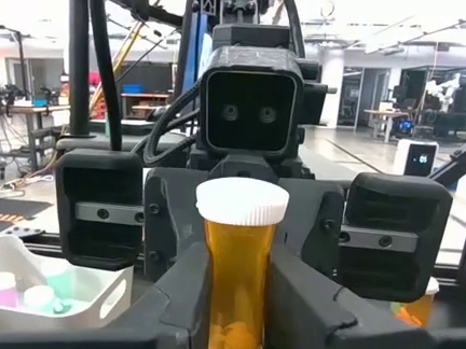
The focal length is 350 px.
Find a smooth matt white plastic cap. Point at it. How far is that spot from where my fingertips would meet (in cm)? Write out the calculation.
Where the fingertips would meet: at (238, 258), depth ≈ 11.0 cm
Smooth matt white plastic cap: at (240, 200), depth ≈ 9.1 cm
Forward = object depth − fingertip depth = 9.1 − 11.0 = -1.9 cm
Right of the fingertips ≈ -0.1 cm
Down from the fingertips ≈ -1.8 cm
Distance = √(forward² + right² + down²) = √((-1.9)² + (-0.1)² + (-1.8)²) = 2.6 cm
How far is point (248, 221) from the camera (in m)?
0.09
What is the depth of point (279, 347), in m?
0.09
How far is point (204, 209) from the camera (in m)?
0.09
